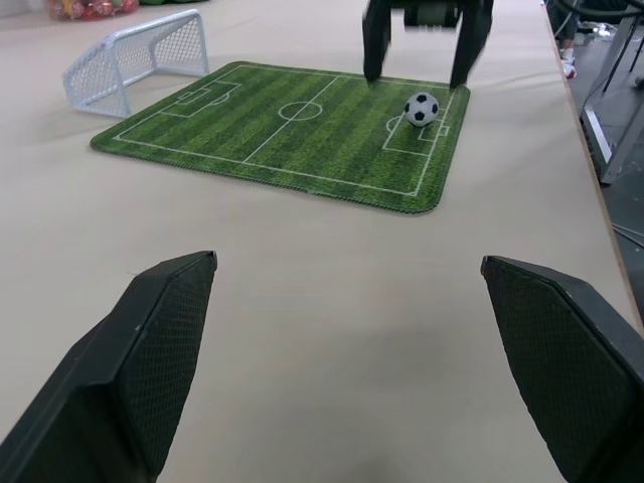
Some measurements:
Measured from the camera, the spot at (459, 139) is 26.1 centimetres away.
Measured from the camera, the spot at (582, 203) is 20.4 centimetres away.
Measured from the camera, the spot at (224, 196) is 21.6 centimetres away.
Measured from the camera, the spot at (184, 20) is 32.3 centimetres away.
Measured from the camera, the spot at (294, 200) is 21.1 centimetres away.
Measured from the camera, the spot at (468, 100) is 31.1 centimetres away.
